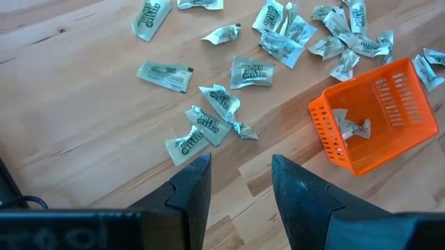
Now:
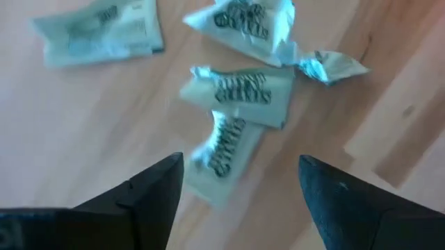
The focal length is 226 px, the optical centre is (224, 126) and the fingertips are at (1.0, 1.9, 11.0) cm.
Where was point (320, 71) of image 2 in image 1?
[240, 130]
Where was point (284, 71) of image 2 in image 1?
[227, 124]
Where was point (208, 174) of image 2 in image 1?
[178, 150]
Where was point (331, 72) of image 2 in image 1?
[244, 133]
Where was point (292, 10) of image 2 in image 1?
[239, 104]
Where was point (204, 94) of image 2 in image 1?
[193, 116]
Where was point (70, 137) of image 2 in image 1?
[125, 107]
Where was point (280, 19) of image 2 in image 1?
[234, 104]
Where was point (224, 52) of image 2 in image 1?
[208, 105]
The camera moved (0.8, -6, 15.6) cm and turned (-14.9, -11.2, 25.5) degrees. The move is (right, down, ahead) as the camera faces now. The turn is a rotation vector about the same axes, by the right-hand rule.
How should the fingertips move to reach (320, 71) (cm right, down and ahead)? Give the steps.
In image 1: (240, 130)
Lens distortion: small
Without the rotation = (240, 130) rotated by (14.9, 11.2, -25.5) degrees = (272, 53)
Parallax in x = 272 - 320 = -48 px
Pixels from centre = 272 - 224 = 48 px
Depth = (focal length * move right - pixels from centre * move ahead) / parallax = (226 * 0.8 - 48 * 15.6) / (-48) = (180.8 - 748.8) / (-48) = -568 / (-48) = 11.8 cm
Right of the camera = (x - centre x) * depth / focal length = (320 - 224) * 11.8 / 226 = 5.0 cm
Down from the camera = (y - centre y) * depth / focal length = (71 - 126) * 11.8 / 226 = -2.9 cm
Offset = (right, down, depth) - fingertips = (5.0, -2.9, 11.8) - (1.0, 1.9, 11.0) = (4.0, -4.8, 0.8) cm
Would the fingertips close on that exact spot? no
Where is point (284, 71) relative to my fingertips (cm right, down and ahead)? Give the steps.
In image 1: (227, 124)
Lens distortion: small
Without the rotation = (227, 124) rotated by (14.9, 11.2, -25.5) degrees = (257, 54)
Parallax in x = 257 - 284 = -27 px
Pixels from centre = 257 - 224 = 33 px
Depth = (focal length * move right - pixels from centre * move ahead) / parallax = (226 * 0.8 - 33 * 15.6) / (-27) = (180.8 - 514.8) / (-27) = -334 / (-27) = 12.4 cm
Right of the camera = (x - centre x) * depth / focal length = (284 - 224) * 12.4 / 226 = 3.3 cm
Down from the camera = (y - centre y) * depth / focal length = (71 - 126) * 12.4 / 226 = -3.0 cm
Offset = (right, down, depth) - fingertips = (3.3, -3.0, 12.4) - (1.0, 1.9, 11.0) = (2.3, -4.9, 1.4) cm
Would the fingertips close on that exact spot? no
